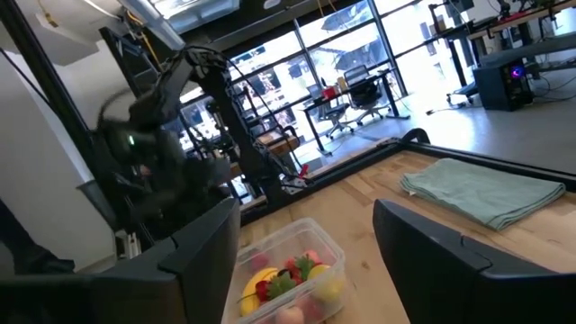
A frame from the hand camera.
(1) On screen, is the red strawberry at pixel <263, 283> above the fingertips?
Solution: no
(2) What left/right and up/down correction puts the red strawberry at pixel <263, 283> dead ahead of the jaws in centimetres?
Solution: left by 4.5 centimeters / down by 24.6 centimeters
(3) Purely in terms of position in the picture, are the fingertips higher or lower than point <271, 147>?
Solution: lower
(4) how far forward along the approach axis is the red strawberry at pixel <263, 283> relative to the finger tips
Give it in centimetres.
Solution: 22.7 centimeters
